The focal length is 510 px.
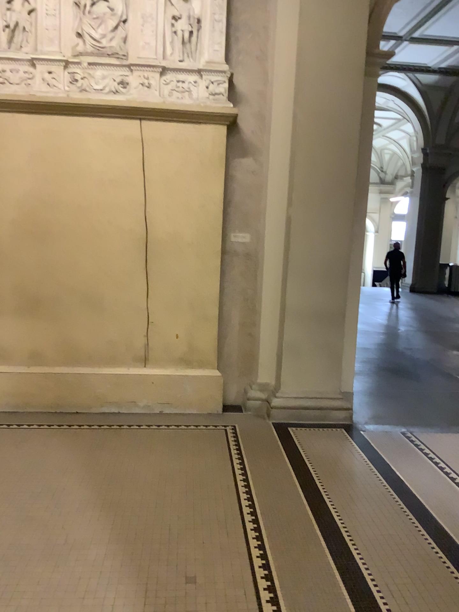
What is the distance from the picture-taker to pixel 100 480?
3.28 meters

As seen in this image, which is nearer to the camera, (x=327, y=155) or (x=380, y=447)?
(x=380, y=447)

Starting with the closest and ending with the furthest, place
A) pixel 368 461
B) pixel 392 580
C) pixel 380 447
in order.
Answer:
pixel 392 580
pixel 368 461
pixel 380 447

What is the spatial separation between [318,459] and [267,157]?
257 centimetres

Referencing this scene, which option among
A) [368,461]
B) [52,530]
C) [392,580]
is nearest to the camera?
[392,580]

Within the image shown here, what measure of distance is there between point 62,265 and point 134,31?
205 centimetres

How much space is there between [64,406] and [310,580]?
9.07 feet

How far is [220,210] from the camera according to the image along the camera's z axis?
15.2ft

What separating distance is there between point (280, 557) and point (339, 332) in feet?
7.66

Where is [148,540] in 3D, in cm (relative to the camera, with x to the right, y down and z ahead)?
(-42, 126, 265)

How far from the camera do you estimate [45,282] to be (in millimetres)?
4391

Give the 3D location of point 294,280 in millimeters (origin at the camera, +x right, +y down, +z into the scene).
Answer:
(571, -171, 4434)

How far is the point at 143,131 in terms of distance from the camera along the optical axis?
4281mm

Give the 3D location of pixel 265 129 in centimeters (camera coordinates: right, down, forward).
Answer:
(33, -152, 453)

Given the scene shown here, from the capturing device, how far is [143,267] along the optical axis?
175 inches

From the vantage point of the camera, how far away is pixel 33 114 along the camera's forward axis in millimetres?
4195

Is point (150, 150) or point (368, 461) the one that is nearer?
point (368, 461)

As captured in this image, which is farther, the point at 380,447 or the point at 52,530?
the point at 380,447

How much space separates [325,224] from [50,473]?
287cm

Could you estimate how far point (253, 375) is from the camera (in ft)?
15.8

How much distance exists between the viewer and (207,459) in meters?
3.66

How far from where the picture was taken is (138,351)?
4527 mm

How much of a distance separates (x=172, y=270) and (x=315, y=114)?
179 centimetres
